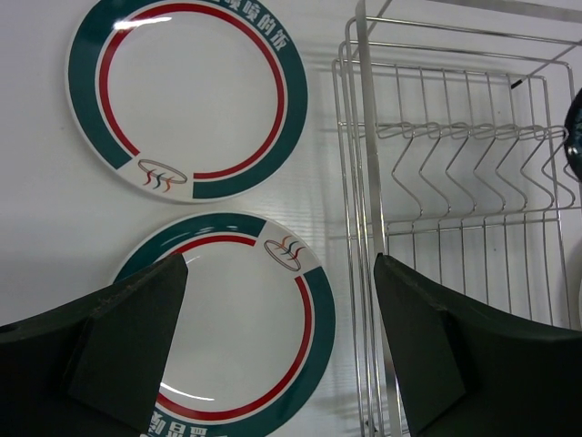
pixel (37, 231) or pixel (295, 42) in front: Pixel (37, 231)
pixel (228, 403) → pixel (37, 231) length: 21.1 cm
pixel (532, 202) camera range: 43.7 cm
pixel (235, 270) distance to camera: 32.0 cm
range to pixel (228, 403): 30.8 cm
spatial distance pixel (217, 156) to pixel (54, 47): 15.5 cm
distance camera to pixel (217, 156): 31.8 cm
